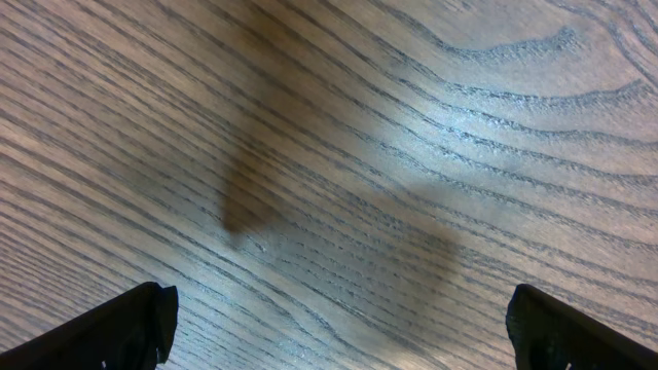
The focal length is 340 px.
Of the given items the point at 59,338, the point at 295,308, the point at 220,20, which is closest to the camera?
the point at 59,338

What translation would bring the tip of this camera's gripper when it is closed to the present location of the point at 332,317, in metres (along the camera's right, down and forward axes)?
(0.002, 0.018, 0.036)

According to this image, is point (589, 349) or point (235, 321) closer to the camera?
point (589, 349)

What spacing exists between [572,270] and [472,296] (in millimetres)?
38

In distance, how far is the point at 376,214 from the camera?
12.1 centimetres

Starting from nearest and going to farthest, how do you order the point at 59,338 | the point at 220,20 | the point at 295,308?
1. the point at 59,338
2. the point at 220,20
3. the point at 295,308

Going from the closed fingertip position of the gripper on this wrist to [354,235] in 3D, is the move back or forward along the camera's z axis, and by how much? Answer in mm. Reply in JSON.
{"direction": "forward", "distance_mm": 28}

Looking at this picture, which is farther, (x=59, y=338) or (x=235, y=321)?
(x=235, y=321)

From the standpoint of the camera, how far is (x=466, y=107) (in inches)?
4.42

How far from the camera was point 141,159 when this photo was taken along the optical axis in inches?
4.65

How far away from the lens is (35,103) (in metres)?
0.114

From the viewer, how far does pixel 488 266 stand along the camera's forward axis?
0.411ft

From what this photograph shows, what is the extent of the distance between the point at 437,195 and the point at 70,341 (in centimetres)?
10.7

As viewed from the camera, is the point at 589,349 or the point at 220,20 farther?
the point at 220,20

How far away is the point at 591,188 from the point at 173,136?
14.9 centimetres

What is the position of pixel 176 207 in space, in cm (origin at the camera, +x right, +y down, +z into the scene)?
(-5.6, 0.8, 12.2)

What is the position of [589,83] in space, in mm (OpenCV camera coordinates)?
(86, -34, 110)

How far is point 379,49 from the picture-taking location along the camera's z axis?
10.9 centimetres

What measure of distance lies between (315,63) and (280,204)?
0.164 ft

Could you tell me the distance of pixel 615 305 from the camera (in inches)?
5.05

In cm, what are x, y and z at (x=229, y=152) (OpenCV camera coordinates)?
(-3.5, -1.2, 11.7)

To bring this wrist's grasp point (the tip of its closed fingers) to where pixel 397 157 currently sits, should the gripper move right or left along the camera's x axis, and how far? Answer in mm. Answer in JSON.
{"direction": "right", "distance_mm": 24}

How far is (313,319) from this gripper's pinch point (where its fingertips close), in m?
0.041

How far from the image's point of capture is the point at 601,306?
0.422 feet

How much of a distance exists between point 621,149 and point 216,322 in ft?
0.531

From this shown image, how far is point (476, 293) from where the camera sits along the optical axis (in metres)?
0.128

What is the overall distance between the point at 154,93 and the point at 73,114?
3.0 cm
